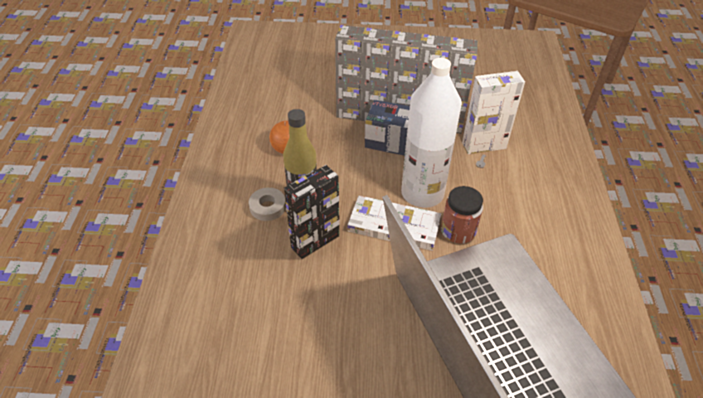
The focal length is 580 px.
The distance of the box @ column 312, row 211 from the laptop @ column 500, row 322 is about 36.7cm.
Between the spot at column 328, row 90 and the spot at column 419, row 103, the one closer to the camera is the spot at column 419, row 103.
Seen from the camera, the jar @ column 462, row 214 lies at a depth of 103.8cm.
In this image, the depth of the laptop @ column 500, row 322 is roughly 97.6cm.
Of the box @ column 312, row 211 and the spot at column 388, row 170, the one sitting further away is the spot at column 388, row 170.
